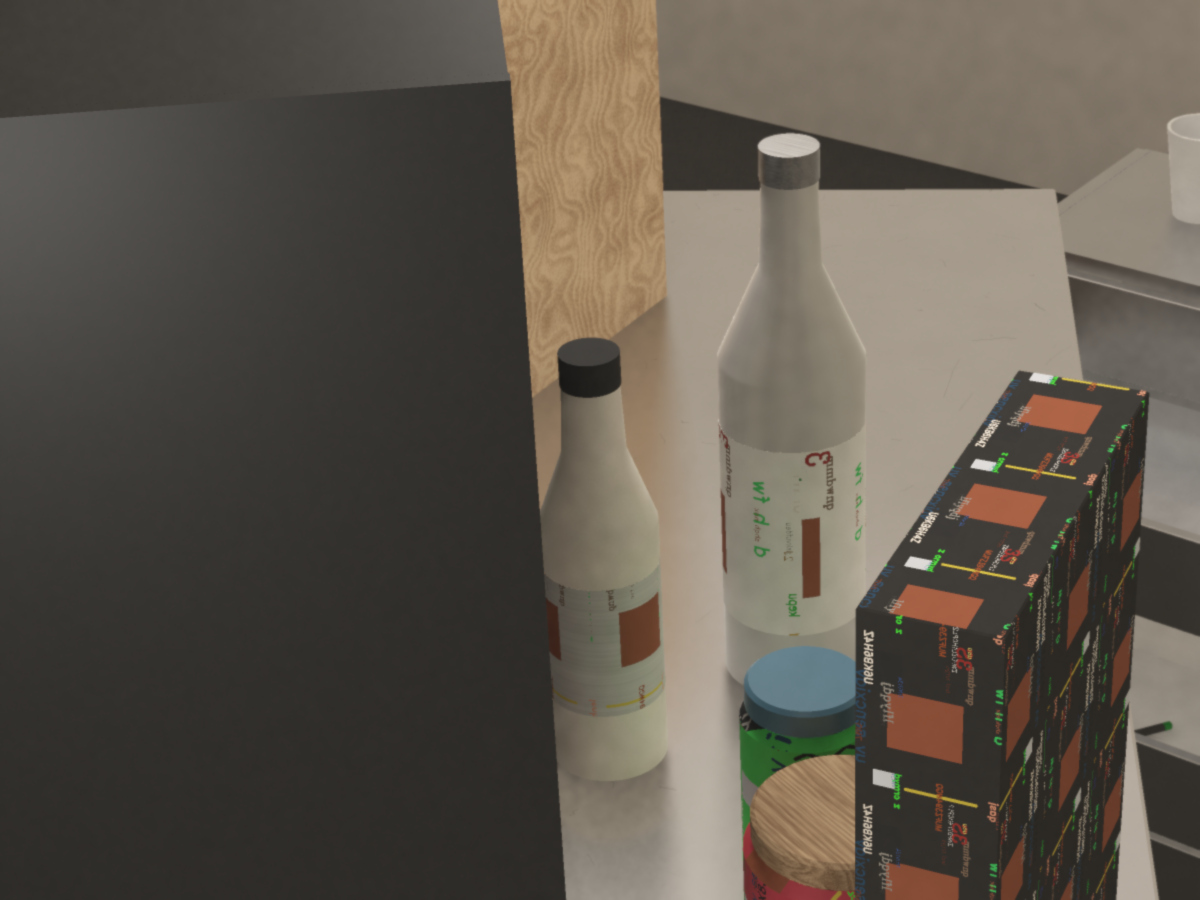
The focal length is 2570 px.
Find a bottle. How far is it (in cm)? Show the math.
Pixel: (791, 433)
Endpoints: (719, 410), (865, 410)
Size in pixels = 865 - 719 = 146 px
Real size ≈ 7.4 cm
Distance from the camera = focal length × real size / size in pixels = 2570 × 7.4 / 146 = 130.3 cm
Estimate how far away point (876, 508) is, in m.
1.536
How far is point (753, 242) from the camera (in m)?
1.872
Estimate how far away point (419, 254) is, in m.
0.857
